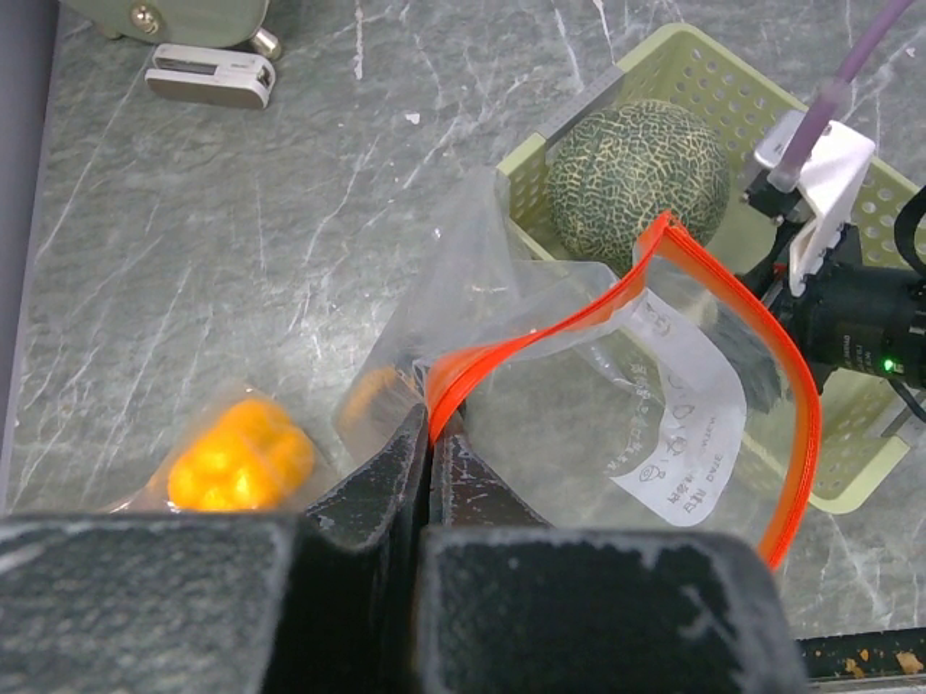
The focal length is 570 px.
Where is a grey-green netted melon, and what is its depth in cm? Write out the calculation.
Location: (641, 159)
Endpoints: (551, 214), (722, 151)
Apparent span = √((722 − 551)² + (214 − 151)²) = 182 px
Real span ≈ 11.0 cm
Depth = focal length × real span / apparent span = 570 × 11.0 / 182 = 34.5 cm
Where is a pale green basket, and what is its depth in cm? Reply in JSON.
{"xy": [680, 65], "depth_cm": 42.1}
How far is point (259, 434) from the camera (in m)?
0.341
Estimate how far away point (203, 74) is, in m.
0.476
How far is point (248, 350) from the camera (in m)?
0.434
